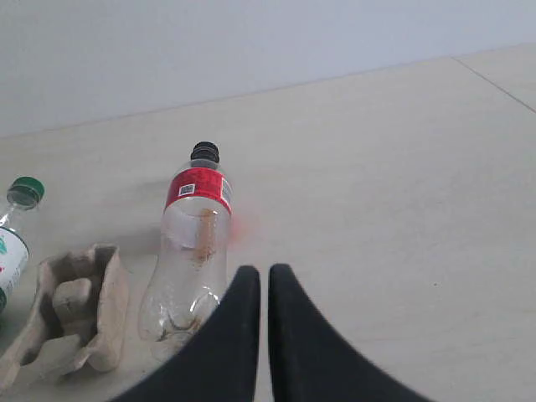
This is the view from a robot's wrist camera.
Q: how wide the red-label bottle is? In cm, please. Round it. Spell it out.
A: six centimetres
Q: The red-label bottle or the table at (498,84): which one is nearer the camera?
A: the red-label bottle
